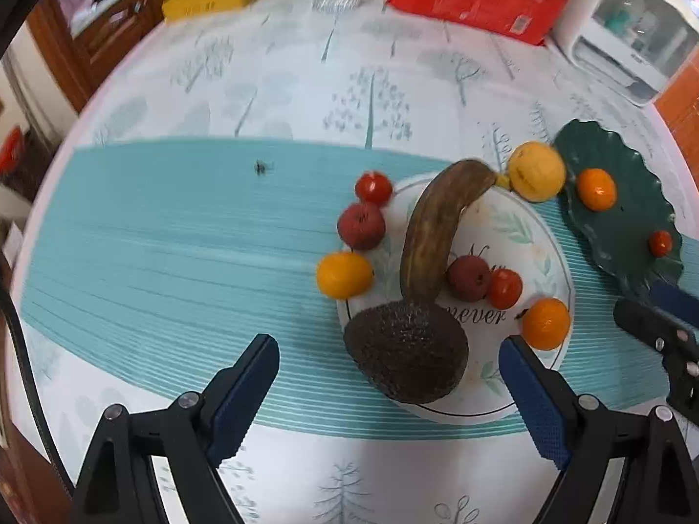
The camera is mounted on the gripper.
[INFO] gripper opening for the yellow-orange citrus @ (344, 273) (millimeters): 37
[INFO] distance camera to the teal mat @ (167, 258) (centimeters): 19
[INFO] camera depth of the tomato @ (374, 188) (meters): 0.22
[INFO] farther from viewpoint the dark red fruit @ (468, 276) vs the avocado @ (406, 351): dark red fruit
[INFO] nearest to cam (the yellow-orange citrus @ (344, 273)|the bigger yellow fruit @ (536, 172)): yellow-orange citrus
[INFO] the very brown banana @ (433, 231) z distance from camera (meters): 0.20
